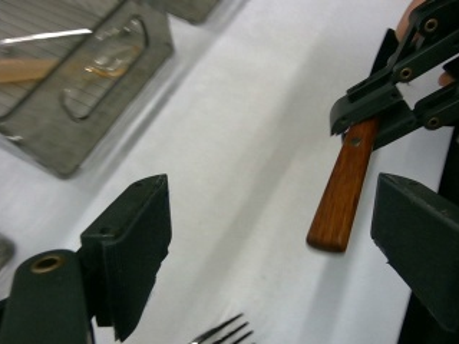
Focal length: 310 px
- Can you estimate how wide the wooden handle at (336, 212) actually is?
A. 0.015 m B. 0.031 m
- A.
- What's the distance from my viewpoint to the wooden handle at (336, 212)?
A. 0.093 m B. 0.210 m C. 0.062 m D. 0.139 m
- D.
